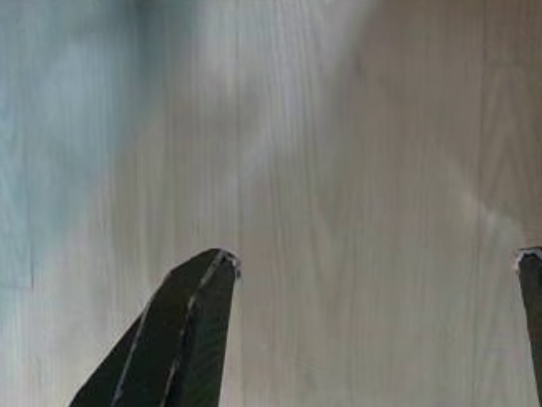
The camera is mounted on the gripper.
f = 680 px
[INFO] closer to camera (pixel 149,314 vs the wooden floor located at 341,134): pixel 149,314
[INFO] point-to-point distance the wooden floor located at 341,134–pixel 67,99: 0.234m
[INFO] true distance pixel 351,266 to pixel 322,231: 0.037m
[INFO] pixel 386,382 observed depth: 0.570m
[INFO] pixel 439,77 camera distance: 0.528m
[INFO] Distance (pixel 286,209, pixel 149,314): 0.481m
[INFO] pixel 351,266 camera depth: 0.562m
